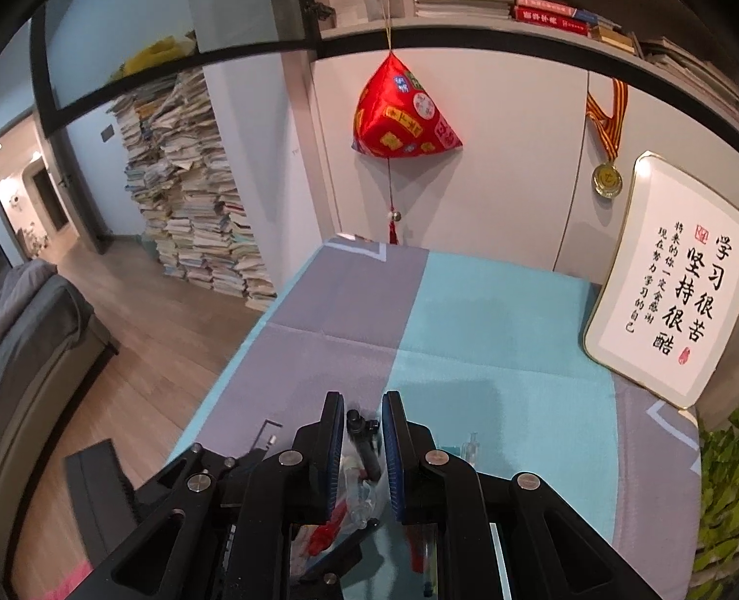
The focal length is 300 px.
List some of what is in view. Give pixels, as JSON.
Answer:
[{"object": "cup", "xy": [361, 502]}, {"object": "black pen", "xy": [361, 429]}]

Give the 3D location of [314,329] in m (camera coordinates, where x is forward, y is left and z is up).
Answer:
(0.341, 0.063, -0.034)

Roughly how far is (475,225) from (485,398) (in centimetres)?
42.8

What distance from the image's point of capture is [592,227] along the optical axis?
0.467 meters

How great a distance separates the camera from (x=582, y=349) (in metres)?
0.279

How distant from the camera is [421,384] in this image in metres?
0.278

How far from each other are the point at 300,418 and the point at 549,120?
22.71 inches

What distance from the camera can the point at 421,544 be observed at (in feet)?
0.554

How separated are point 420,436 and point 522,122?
53.8 centimetres

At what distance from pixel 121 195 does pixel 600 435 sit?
8.942ft

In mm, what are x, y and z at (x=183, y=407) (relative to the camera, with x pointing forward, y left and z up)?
(840, 638, -356)

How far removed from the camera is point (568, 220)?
487mm

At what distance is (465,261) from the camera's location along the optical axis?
0.408 meters

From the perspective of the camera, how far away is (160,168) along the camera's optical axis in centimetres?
86.2

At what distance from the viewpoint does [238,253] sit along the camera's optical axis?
1.017m

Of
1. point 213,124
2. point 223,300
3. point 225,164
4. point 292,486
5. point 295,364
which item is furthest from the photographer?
point 223,300

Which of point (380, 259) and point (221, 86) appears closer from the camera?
point (380, 259)

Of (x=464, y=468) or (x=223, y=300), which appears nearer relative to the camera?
(x=464, y=468)
